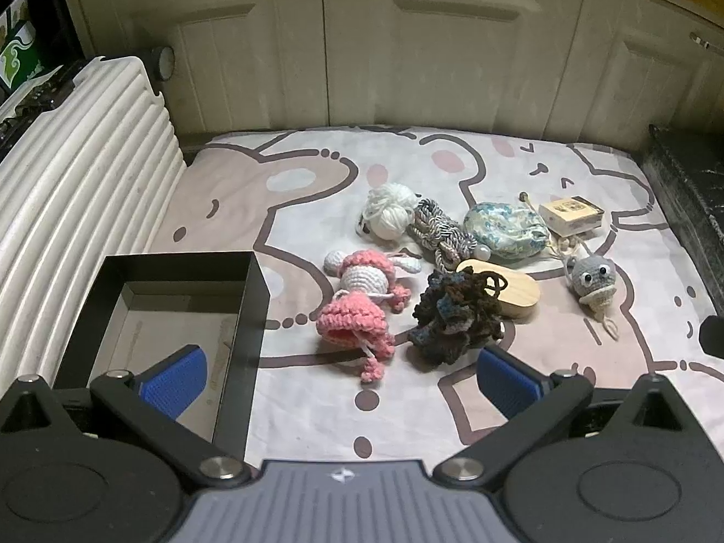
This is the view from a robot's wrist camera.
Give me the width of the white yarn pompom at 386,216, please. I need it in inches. Just about 2.1 in.
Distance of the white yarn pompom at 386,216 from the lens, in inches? The depth is 16.9 in.
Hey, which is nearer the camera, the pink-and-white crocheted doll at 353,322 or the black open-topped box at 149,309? The pink-and-white crocheted doll, it seems.
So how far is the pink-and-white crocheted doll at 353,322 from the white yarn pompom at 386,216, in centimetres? Roughly 13.6 cm in a straight line.
